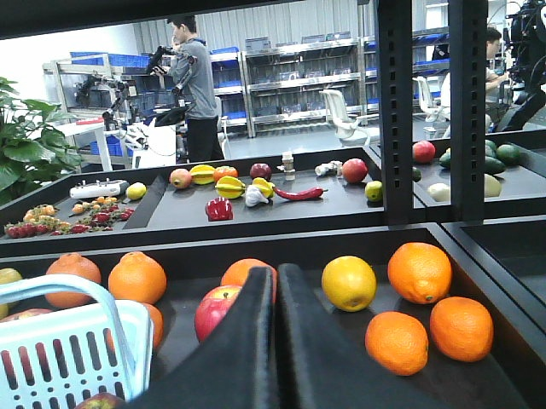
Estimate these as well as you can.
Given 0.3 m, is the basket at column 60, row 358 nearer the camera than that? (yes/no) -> no
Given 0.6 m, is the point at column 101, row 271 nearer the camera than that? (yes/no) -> no
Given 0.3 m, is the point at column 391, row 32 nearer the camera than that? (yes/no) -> no
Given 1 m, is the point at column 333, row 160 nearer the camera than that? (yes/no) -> no
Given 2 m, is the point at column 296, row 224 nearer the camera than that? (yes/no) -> yes
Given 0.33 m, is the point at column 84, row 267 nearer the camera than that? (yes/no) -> no
